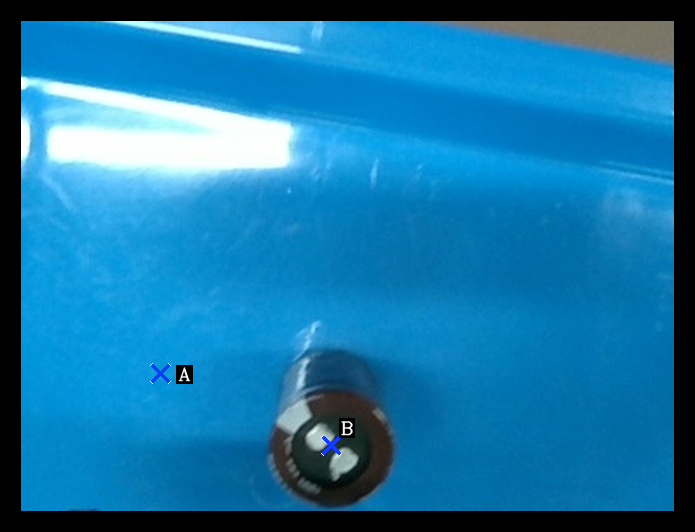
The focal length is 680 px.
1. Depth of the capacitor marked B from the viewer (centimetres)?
16.1 centimeters
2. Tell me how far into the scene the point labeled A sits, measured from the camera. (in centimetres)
19.9 centimeters
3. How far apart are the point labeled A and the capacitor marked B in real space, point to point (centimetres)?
6.5 centimeters
